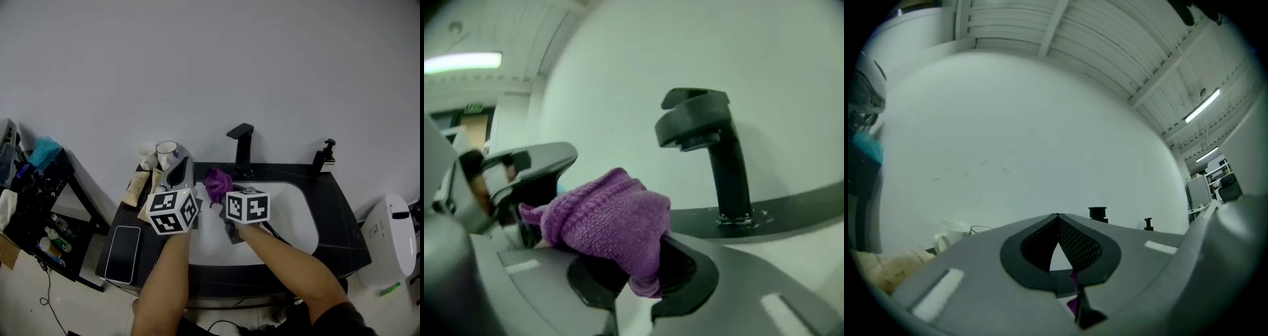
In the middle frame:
A string stretched from pixel [636, 91] to pixel [570, 100] would measure 52.1 cm.
The estimated depth of pixel [606, 90] from the camera is 36.5 cm.
The distance from the camera to pixel [669, 186] comes out to 25.2 cm.
